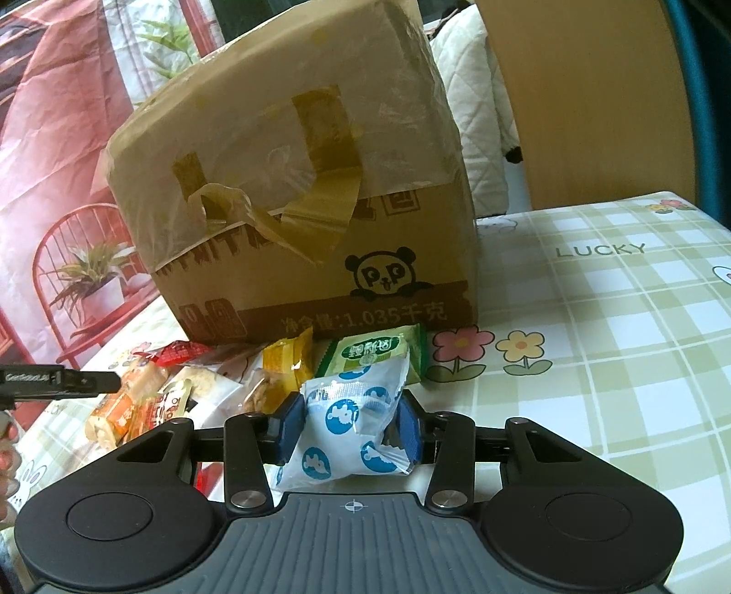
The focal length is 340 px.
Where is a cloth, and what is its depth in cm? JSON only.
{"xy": [594, 347], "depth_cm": 16.8}
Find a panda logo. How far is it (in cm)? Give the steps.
Position in the image: (389, 273)
Edges: (384, 250), (392, 295)
Size in the image = √((392 − 384)² + (295 − 250)²) = 46 px
Actual size ≈ 3.2 cm
Depth = focal length × actual size ÷ size in the image = 340 × 3.2 ÷ 46 = 23.7 cm
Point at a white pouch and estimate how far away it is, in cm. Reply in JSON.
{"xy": [352, 425], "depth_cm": 11.6}
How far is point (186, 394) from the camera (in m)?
0.24
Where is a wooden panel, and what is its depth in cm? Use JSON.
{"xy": [589, 95], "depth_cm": 34.3}
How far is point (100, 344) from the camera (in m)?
0.81
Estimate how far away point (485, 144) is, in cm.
63.6
